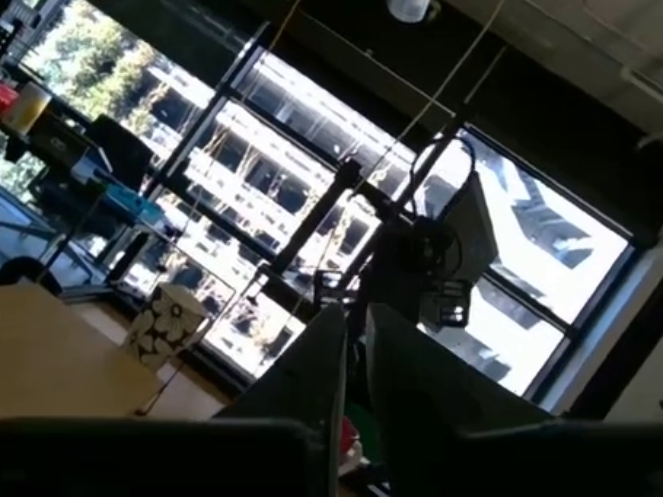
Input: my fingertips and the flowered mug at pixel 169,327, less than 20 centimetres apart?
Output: No.
